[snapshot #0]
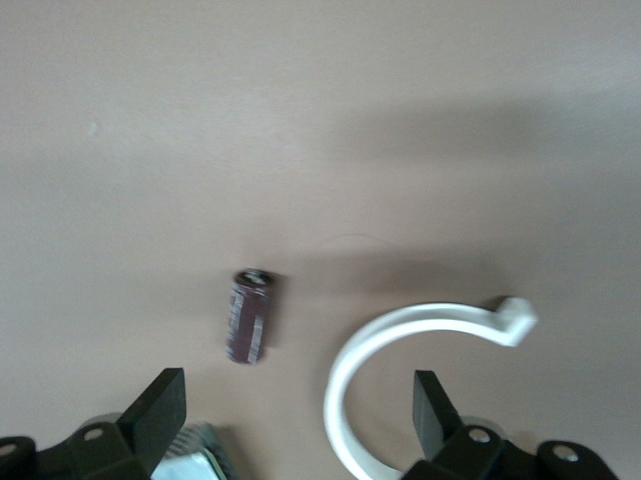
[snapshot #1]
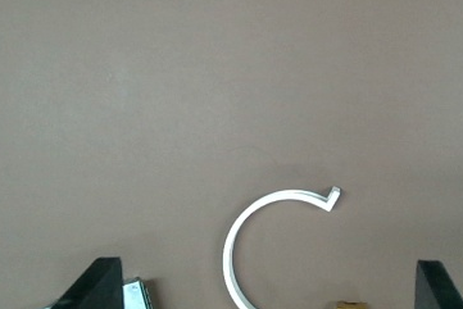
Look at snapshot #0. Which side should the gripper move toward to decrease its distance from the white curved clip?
Right
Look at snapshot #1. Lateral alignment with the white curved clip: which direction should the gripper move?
Right
